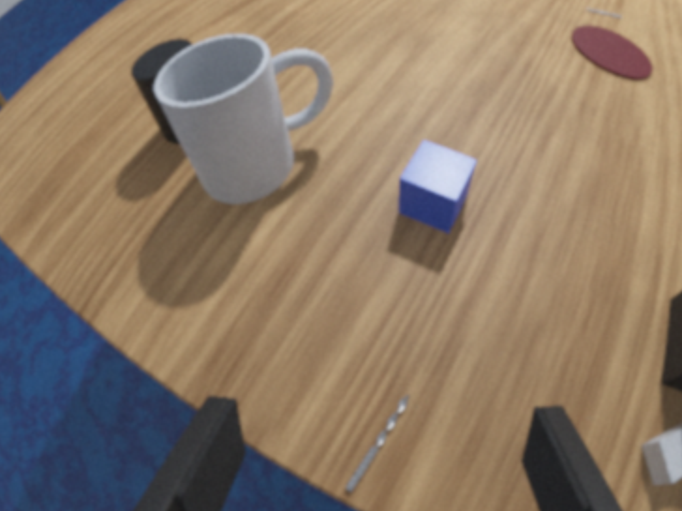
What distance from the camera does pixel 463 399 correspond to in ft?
0.674

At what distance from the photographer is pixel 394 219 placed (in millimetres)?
262

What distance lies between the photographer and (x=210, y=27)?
0.404 meters

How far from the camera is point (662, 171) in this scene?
269 millimetres

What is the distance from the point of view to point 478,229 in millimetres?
254

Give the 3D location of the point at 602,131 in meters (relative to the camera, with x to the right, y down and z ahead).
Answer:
(0.205, -0.104, 0.291)

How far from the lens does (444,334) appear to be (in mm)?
224

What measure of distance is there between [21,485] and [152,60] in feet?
3.934

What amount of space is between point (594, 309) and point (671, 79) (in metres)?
0.311

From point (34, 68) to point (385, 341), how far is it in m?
2.643

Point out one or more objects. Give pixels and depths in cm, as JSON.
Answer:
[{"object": "cube", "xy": [435, 186], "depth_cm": 23.0}, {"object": "mug", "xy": [238, 120], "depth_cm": 22.1}]

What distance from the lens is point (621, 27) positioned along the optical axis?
376 mm

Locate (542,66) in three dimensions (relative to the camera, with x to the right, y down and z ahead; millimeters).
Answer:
(176, -175, 333)

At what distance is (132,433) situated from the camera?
0.894 m

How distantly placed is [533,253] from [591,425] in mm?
108
